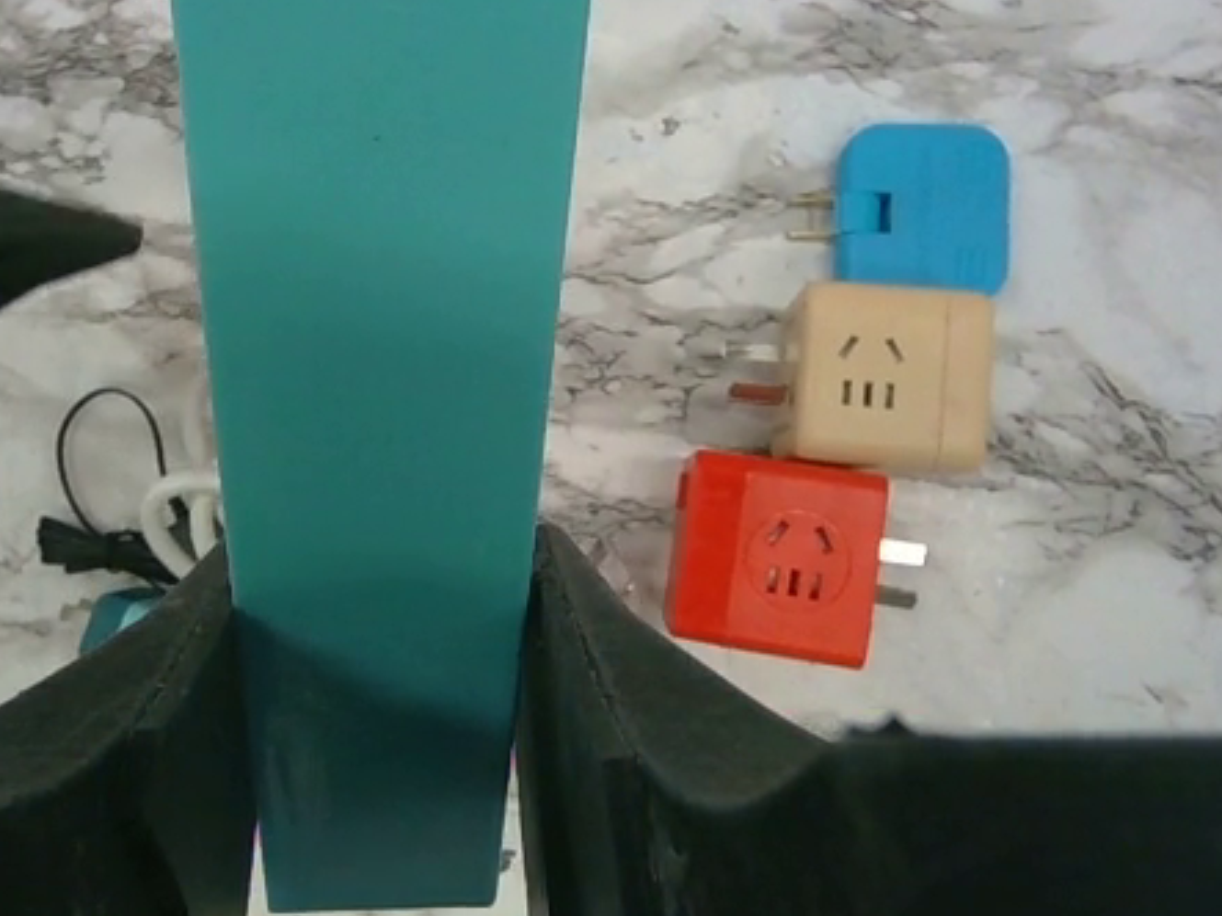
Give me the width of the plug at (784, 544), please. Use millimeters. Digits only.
60
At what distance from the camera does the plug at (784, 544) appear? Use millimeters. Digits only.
328
